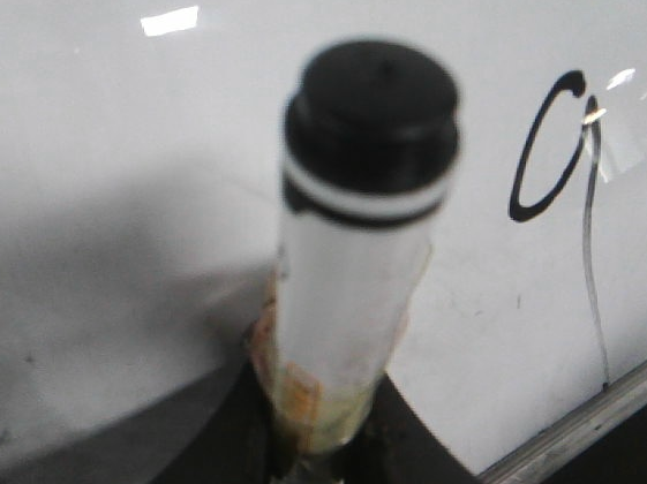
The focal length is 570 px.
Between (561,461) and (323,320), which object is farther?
(561,461)

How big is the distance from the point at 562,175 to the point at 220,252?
0.090 m

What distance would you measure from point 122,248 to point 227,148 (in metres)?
0.022

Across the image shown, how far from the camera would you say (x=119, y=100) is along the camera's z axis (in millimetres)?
75

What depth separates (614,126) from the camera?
144mm

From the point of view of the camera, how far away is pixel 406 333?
0.133m

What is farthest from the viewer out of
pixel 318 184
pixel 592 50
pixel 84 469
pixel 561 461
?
pixel 561 461

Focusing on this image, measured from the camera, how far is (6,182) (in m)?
0.072

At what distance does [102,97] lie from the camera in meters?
0.074

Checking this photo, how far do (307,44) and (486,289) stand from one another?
0.082 metres

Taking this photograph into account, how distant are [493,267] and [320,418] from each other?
78mm

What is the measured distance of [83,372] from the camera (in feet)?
0.297

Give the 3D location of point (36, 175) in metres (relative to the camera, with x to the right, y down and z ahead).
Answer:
(-0.037, -0.009, 0.074)

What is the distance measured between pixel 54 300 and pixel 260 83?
0.044 meters

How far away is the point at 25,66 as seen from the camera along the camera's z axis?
0.223ft

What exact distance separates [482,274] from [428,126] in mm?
80

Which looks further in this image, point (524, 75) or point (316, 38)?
point (524, 75)

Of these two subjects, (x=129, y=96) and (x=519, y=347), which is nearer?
(x=129, y=96)

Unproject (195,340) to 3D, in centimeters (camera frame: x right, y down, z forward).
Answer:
(-2.3, 1.7, 10.0)

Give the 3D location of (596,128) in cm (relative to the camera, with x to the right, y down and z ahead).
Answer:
(6.7, -2.8, 14.1)

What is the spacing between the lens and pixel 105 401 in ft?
0.313

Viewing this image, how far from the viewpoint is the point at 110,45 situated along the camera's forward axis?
0.072 meters

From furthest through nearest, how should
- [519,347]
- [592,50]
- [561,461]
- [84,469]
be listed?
[561,461]
[519,347]
[592,50]
[84,469]
